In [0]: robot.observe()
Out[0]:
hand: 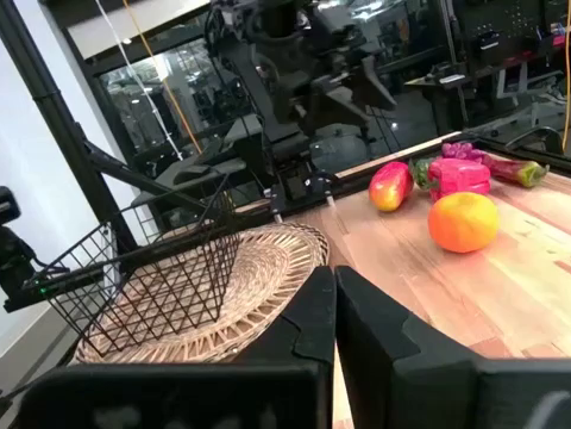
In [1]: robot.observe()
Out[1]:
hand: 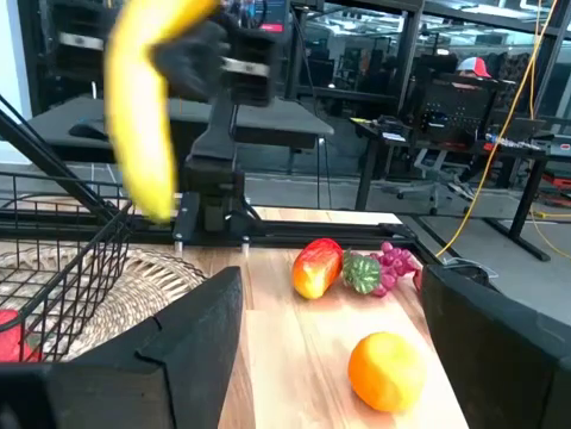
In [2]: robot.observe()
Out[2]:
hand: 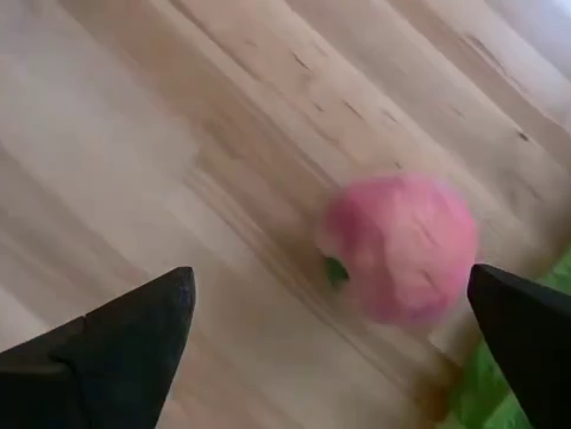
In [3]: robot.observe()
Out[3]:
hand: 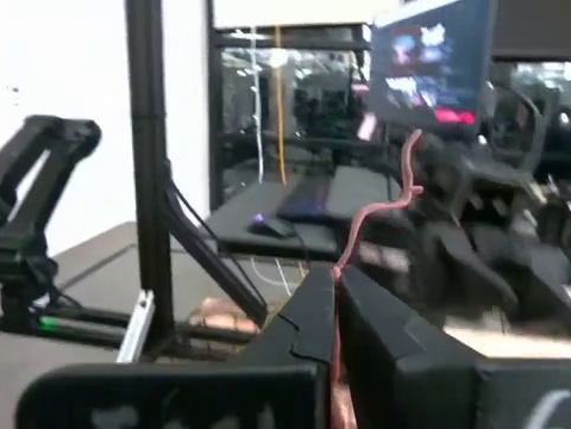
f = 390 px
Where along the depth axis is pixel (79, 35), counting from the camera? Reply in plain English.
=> I'd say 257.6 cm.
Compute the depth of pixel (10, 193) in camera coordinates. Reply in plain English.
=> Maybe 55.6 cm.
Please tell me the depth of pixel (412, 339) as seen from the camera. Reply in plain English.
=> Around 6.3 cm.
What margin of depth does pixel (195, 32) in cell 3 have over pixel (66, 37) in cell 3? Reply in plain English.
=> by 80.9 cm
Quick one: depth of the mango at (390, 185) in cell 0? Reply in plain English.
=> The camera is 60.2 cm from the mango at (390, 185) in cell 0.
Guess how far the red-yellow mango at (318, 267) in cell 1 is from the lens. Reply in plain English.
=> The camera is 53.3 cm from the red-yellow mango at (318, 267) in cell 1.
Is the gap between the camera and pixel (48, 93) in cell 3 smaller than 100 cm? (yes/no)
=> no
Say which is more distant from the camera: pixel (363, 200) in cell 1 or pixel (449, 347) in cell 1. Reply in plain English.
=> I think pixel (363, 200) in cell 1.
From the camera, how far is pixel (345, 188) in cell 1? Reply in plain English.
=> It's about 367.6 cm away.
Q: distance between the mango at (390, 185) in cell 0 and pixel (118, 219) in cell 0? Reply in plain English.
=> About 51.4 cm.
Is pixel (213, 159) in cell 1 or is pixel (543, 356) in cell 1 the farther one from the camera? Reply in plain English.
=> Farther: pixel (213, 159) in cell 1
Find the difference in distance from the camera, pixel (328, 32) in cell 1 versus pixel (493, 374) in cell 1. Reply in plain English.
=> Pixel (328, 32) in cell 1 is 342.4 cm farther back.
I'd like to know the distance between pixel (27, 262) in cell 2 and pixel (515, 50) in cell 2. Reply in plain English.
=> ~31.2 cm
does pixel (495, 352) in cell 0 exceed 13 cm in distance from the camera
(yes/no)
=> yes
